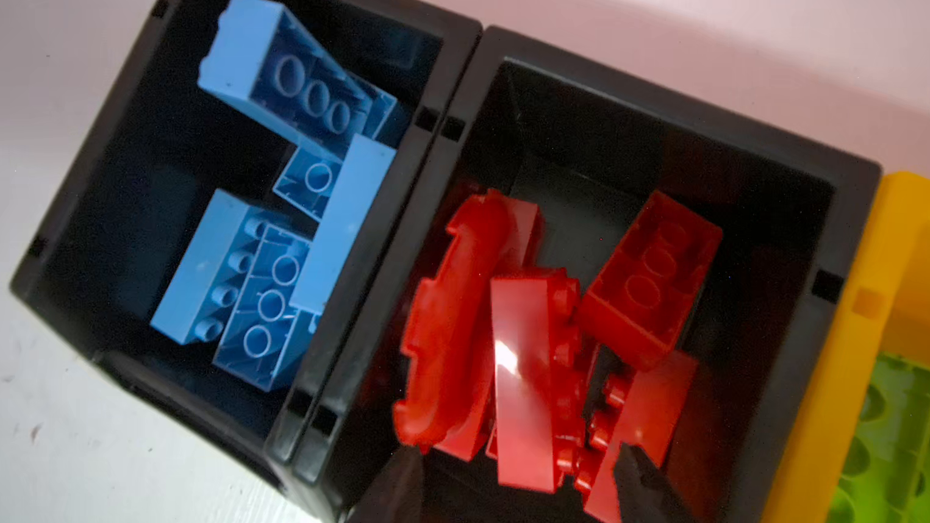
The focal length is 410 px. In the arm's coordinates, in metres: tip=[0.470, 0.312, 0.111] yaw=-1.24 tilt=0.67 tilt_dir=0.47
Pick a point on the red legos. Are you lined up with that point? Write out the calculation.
Red legos: at (457, 328)
Where the gripper would land if it went straight down: (537, 425)
Gap right in the image ≈ -0.025 m
Gap up in the image ≈ 0.031 m
Image right, in the arm's axes = (cos(yaw), sin(yaw)) = (cos(-1.24), sin(-1.24)) = (0.325, -0.946)
Image up, in the arm's axes = (-sin(yaw), cos(yaw)) = (0.946, 0.325)
Move = gap right × image right + gap up × image up = -0.025 × (0.325, -0.946) + 0.031 × (0.946, 0.325) = (0.021, 0.034) m
New position = tip + move = (0.470, 0.312) + (0.021, 0.034) = (0.491, 0.346) m
Distance to move = √(0.021² + 0.034²) = 0.040 m
Lined up (within 0.02 m)? 0.040 ≥ 0.02, so no
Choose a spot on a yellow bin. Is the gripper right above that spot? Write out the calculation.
Yellow bin: at (902, 264)
Where the gripper would land if it went straight down: (537, 425)
Gap right in the image ≈ 0.098 m
Gap up in the image ≈ 0.047 m
Image right, in the arm's axes = (cos(yaw), sin(yaw)) = (cos(-1.24), sin(-1.24)) = (0.325, -0.946)
Image up, in the arm's axes = (-sin(yaw), cos(yaw)) = (0.946, 0.325)
Move = gap right × image right + gap up × image up = 0.098 × (0.325, -0.946) + 0.047 × (0.946, 0.325) = (0.076, -0.077) m
New position = tip + move = (0.470, 0.312) + (0.076, -0.077) = (0.546, 0.235) m
Distance to move = √(0.076² + (-0.077)²) = 0.108 m
Lined up (within 0.02 m)? 0.108 ≥ 0.02, so no
